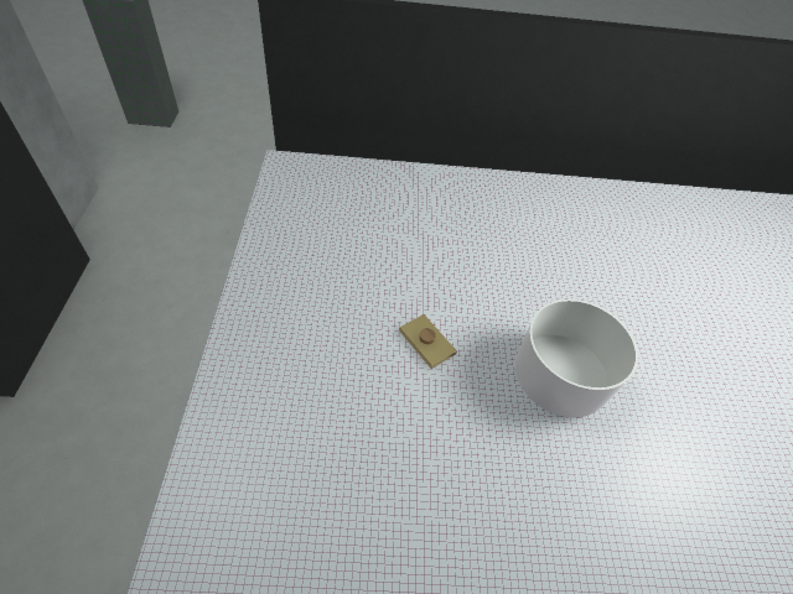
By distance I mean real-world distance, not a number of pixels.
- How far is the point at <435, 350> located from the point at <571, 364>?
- 18.7 centimeters.
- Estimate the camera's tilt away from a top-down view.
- 39°.
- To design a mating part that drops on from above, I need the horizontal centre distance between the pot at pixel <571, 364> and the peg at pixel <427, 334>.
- 18.7 centimeters.
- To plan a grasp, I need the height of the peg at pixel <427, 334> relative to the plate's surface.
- 0.7 centimeters.
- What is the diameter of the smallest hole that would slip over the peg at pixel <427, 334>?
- 2.2 centimeters.
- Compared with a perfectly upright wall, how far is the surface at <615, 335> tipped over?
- 2°.
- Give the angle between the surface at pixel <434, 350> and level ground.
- 1°.
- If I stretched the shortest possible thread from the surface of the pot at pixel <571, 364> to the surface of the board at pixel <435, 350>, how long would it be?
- 8.0 centimeters.
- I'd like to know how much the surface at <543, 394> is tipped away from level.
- 88°.
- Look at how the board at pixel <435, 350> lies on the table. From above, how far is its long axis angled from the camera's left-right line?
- 54°.
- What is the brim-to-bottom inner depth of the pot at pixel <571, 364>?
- 7.6 centimeters.
